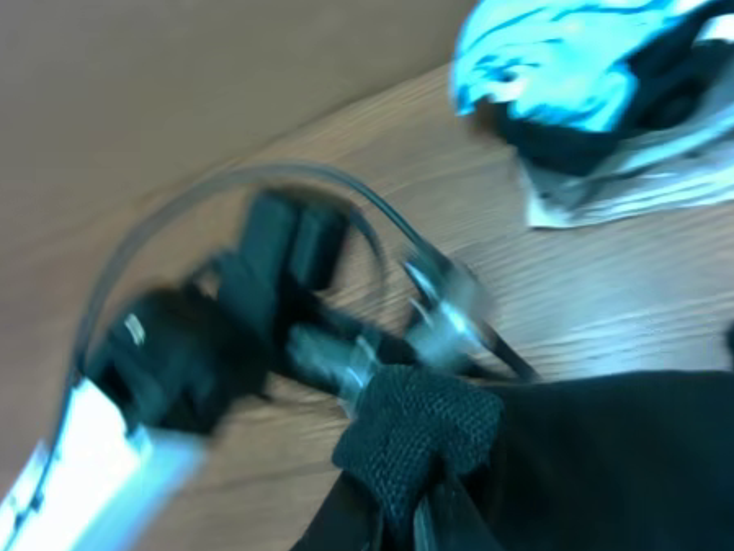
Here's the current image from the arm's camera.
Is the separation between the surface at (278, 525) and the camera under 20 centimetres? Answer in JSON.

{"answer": false}

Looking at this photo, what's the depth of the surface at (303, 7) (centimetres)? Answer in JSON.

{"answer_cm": 57.6}

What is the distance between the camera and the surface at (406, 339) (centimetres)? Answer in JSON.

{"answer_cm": 33.0}

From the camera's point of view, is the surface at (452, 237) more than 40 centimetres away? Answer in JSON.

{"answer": true}

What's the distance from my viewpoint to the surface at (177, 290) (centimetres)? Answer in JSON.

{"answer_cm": 31.7}

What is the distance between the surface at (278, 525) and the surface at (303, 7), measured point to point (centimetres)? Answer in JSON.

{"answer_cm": 56.5}

